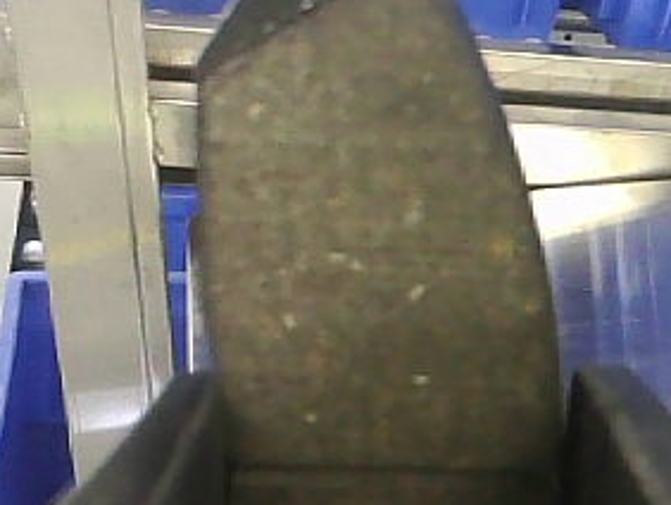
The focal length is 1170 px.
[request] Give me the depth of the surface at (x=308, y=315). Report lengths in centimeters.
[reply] Its depth is about 11.1cm.
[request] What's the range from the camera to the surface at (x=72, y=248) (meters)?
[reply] About 0.653m from the camera.
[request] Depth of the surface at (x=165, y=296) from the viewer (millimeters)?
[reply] 678mm, roughly.
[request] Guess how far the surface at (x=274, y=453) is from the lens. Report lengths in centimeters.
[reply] The camera is 11.4cm from the surface at (x=274, y=453).
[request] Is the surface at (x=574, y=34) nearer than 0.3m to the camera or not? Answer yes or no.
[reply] No
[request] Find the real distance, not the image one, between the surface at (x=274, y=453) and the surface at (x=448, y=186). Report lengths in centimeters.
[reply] The distance is about 3.0cm.
